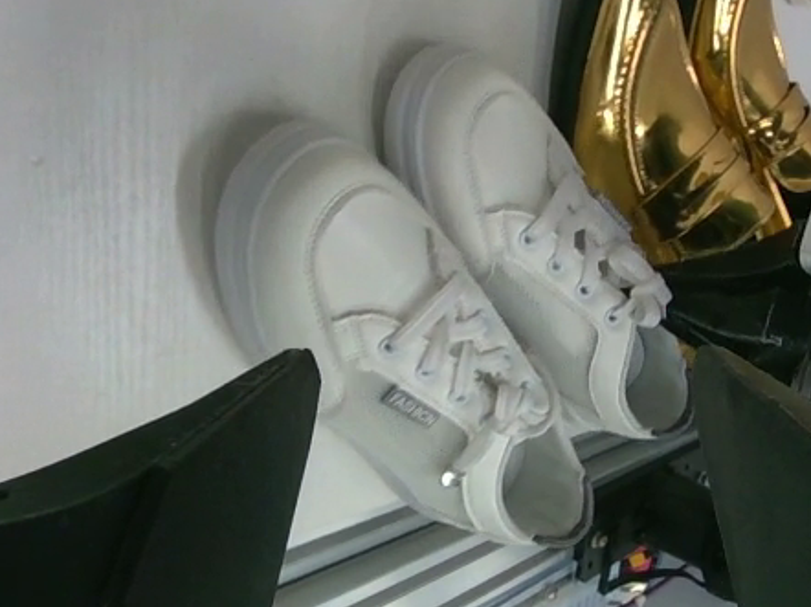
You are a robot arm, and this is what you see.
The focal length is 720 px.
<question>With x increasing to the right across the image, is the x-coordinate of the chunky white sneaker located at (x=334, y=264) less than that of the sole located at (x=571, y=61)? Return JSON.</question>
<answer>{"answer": "yes"}</answer>
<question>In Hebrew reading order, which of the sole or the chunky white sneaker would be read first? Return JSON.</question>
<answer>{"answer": "the sole"}</answer>
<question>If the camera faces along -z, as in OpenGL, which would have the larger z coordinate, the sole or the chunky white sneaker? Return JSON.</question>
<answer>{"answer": "the chunky white sneaker"}</answer>
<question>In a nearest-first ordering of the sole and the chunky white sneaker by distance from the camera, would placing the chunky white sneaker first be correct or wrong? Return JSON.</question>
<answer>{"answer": "correct"}</answer>
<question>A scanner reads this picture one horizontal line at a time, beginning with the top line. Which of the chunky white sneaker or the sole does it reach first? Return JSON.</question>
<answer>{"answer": "the sole"}</answer>
